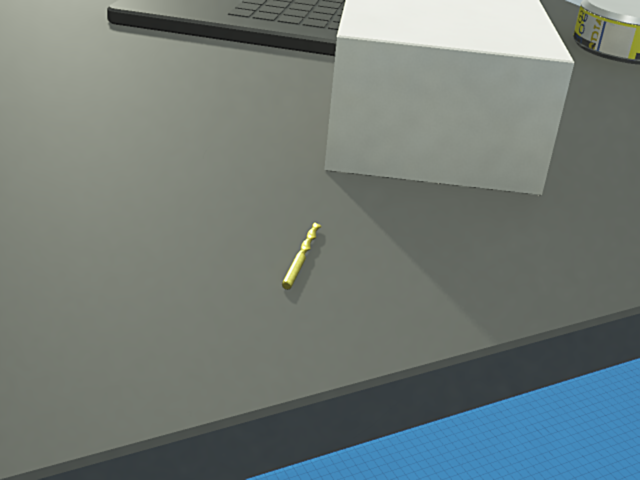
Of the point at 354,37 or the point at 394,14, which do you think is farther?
the point at 394,14

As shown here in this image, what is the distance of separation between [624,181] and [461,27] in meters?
0.12

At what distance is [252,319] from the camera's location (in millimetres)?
312

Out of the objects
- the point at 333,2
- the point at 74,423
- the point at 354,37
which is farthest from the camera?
the point at 333,2

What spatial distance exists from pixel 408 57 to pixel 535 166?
85 millimetres

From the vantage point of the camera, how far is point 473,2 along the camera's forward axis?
471 millimetres

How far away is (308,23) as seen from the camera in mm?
614

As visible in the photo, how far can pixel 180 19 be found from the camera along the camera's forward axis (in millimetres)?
602

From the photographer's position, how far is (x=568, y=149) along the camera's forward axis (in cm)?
48.1

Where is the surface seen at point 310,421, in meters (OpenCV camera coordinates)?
(-0.003, 0.061, 0.281)

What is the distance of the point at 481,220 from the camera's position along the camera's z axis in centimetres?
39.6

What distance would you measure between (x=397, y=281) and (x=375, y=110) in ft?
0.34

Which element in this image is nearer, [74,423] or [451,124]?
[74,423]

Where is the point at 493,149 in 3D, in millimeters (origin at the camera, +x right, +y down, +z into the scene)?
(86, -45, 414)

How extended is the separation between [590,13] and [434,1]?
9.22 inches

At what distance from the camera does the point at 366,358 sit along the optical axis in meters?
0.30

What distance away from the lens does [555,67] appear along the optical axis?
15.40 inches

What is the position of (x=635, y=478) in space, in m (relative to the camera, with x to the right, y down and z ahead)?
(0.597, 0.451, 1.580)

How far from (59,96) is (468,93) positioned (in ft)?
0.78

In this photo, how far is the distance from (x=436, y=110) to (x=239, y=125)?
0.12 metres

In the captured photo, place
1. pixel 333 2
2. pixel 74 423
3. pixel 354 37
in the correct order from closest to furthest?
pixel 74 423 → pixel 354 37 → pixel 333 2

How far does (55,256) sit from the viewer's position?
1.107 feet

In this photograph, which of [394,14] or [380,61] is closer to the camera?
[380,61]
